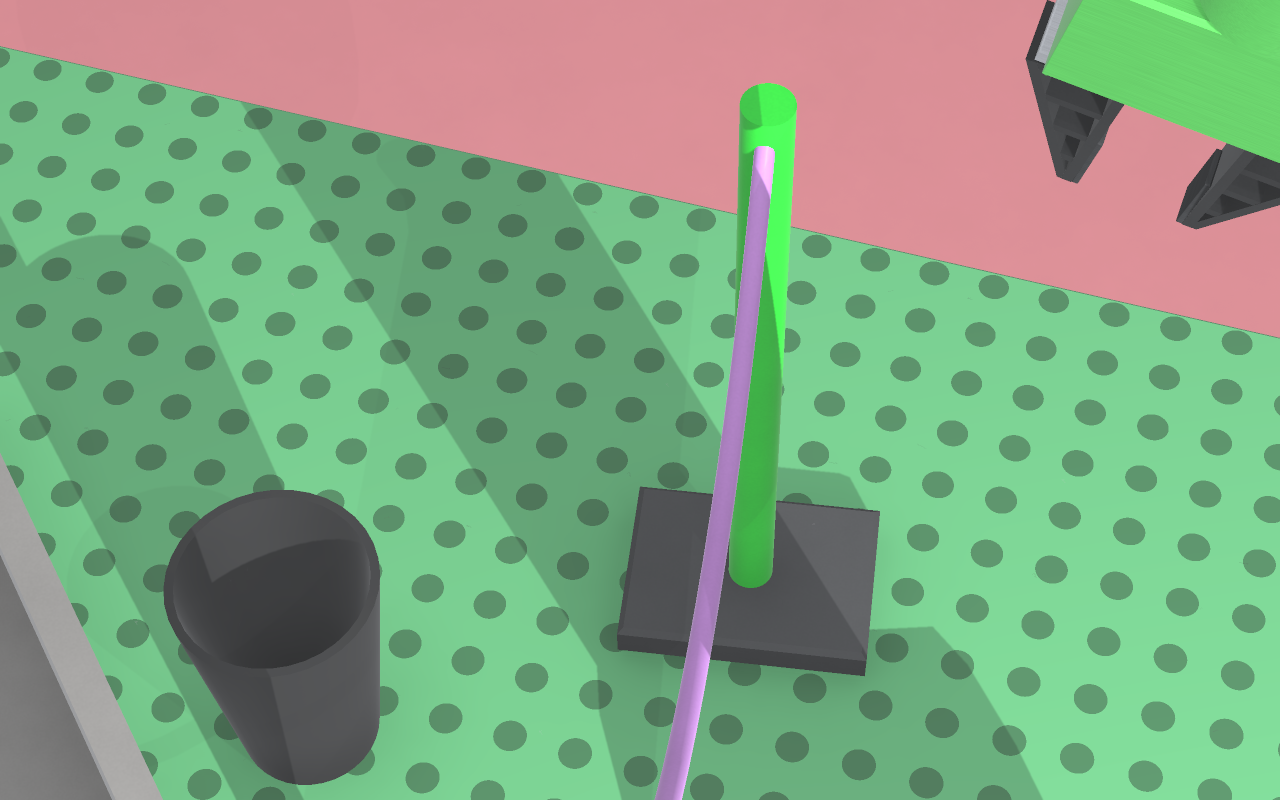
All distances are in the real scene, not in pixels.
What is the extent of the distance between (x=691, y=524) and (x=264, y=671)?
0.186 metres

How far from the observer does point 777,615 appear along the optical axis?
86.8cm

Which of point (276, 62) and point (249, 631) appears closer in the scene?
point (249, 631)

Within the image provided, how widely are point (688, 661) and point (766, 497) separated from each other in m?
0.239

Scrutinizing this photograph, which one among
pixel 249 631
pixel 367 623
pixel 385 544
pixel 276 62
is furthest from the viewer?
pixel 276 62

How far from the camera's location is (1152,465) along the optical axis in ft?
3.012

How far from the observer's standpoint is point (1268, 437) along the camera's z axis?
0.924 meters

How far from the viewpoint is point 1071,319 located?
95.6cm

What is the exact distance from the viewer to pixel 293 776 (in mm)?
844

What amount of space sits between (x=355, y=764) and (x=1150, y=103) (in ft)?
1.173

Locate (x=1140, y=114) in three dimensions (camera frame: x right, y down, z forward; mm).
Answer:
(431, -246, 2150)

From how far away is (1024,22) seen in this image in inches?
87.08

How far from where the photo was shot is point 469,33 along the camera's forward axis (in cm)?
221.6

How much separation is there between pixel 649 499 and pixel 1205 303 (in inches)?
48.55

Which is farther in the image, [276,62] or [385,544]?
[276,62]

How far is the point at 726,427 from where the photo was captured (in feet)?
2.155

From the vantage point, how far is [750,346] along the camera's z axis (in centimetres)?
66.9

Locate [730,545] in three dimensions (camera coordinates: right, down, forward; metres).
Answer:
(0.031, 0.050, 0.861)

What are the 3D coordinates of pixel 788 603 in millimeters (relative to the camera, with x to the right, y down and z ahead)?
(52, 71, 871)

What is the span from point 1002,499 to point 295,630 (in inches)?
10.24

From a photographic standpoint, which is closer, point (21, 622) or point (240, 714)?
point (240, 714)

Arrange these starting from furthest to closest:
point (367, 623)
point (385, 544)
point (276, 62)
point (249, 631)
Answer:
point (276, 62)
point (385, 544)
point (249, 631)
point (367, 623)
